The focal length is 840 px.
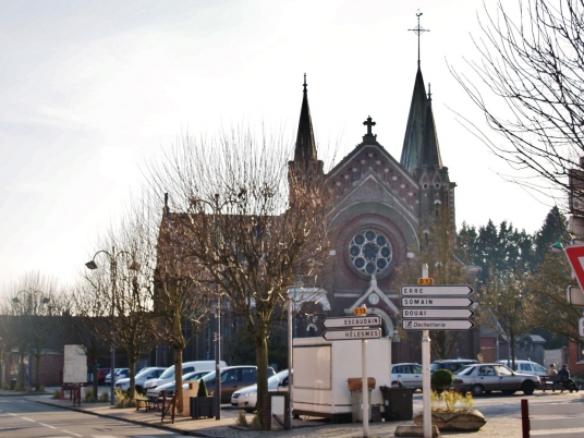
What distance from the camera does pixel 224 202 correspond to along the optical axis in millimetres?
23411

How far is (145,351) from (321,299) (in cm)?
1645

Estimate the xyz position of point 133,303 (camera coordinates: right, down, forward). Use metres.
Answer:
(-6.49, 3.46, 34.30)

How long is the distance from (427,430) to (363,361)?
3170 mm

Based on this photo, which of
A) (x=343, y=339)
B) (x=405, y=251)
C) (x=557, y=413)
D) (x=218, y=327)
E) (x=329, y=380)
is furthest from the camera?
(x=405, y=251)

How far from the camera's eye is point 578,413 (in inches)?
393

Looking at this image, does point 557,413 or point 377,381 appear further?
point 377,381

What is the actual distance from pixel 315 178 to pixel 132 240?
38.6 ft

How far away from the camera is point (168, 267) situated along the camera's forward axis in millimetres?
28288

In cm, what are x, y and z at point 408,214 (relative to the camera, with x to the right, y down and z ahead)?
(795, -34, 5796)

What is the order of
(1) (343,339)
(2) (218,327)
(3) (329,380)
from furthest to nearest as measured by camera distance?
(2) (218,327)
(3) (329,380)
(1) (343,339)

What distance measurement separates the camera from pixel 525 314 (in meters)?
44.3

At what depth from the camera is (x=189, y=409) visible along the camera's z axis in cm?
2846

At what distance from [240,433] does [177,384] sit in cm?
762

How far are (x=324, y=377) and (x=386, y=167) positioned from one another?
3639cm

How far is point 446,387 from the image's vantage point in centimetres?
2787

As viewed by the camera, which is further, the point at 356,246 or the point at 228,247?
the point at 356,246

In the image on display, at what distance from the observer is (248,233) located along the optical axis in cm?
2287

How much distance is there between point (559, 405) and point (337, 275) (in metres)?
47.3

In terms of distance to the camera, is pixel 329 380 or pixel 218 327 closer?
pixel 329 380

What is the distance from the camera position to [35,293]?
6045 cm

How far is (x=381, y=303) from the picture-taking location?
55713mm

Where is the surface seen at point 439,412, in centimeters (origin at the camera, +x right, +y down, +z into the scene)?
(355, 465, 2037)
